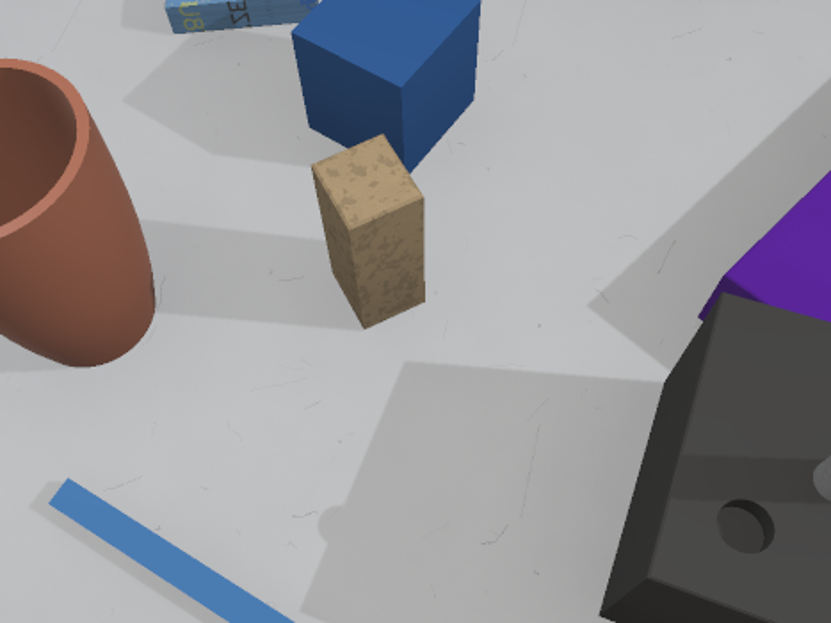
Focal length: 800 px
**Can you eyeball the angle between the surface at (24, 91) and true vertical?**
0°

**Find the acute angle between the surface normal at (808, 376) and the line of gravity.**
0°

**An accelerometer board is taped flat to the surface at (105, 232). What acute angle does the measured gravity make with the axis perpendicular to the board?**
88°

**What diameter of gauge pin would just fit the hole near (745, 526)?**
0.5 inches

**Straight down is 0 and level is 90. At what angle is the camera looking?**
30°

